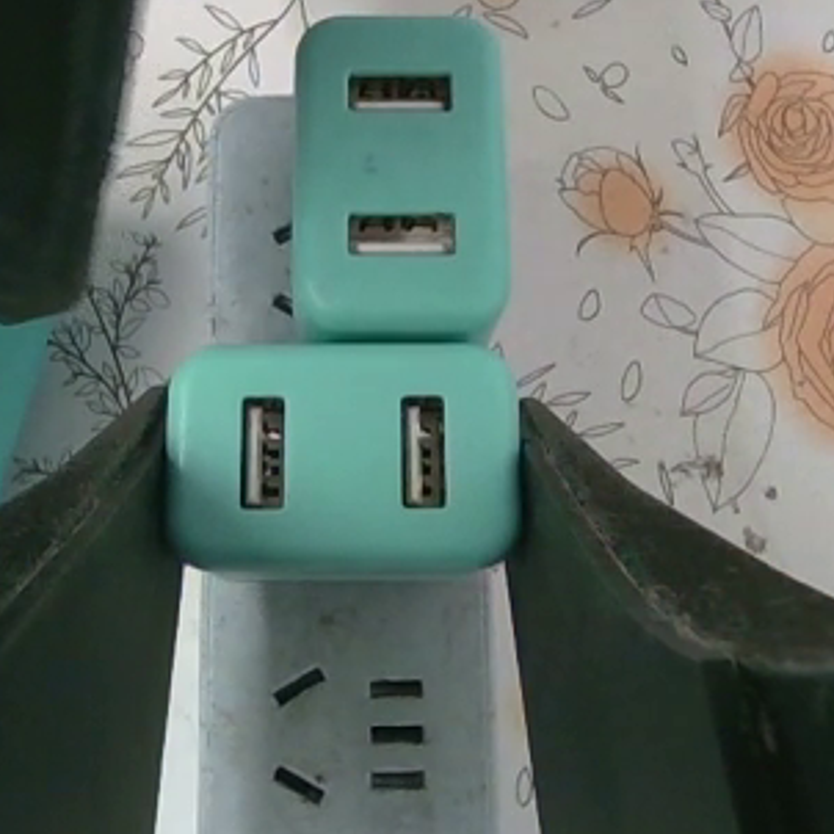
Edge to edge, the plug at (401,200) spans 25 mm.
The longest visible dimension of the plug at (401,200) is 40 mm.
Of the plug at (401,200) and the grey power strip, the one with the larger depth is the grey power strip.
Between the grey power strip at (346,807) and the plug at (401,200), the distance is 90 mm.
